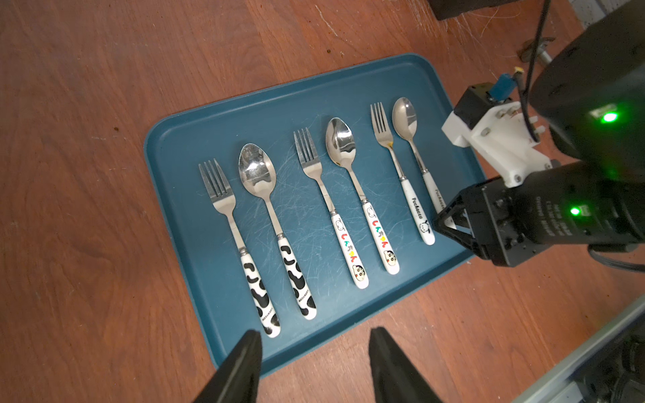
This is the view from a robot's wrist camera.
closer one? pixel (82, 211) / pixel (382, 352)
Pixel (382, 352), by the look of it.

Is pixel (351, 313) set back farther from the camera than pixel (566, 324)? (yes/no)
No.

Pixel (366, 359) and pixel (382, 352): distance?
Around 0.203 m, point to point.

